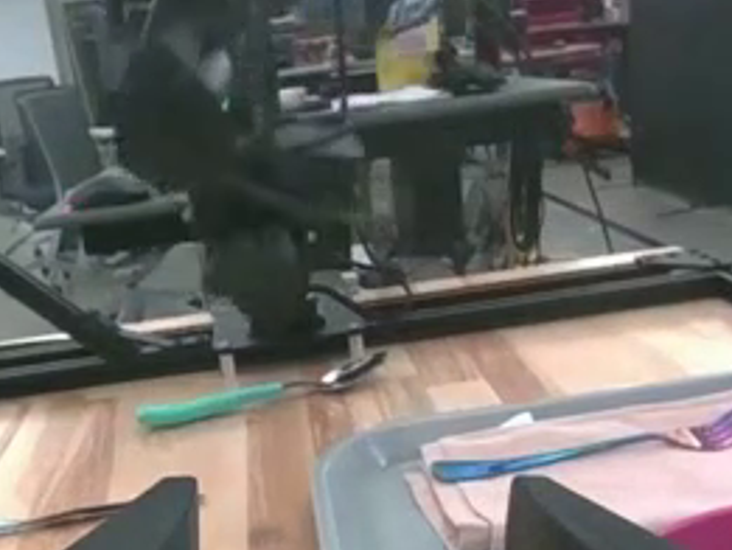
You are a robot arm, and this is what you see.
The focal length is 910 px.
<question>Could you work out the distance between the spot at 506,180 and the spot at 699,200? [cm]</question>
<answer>roughly 300.2 cm</answer>
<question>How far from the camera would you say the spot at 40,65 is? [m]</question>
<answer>The spot at 40,65 sits about 4.143 m away.</answer>
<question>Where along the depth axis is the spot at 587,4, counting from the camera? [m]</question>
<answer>Depth: 4.521 m.</answer>
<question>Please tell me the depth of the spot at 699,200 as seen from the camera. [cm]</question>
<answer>About 418.3 cm.</answer>
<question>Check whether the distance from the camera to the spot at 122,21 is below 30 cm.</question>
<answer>No.</answer>
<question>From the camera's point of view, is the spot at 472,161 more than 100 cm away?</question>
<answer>Yes.</answer>
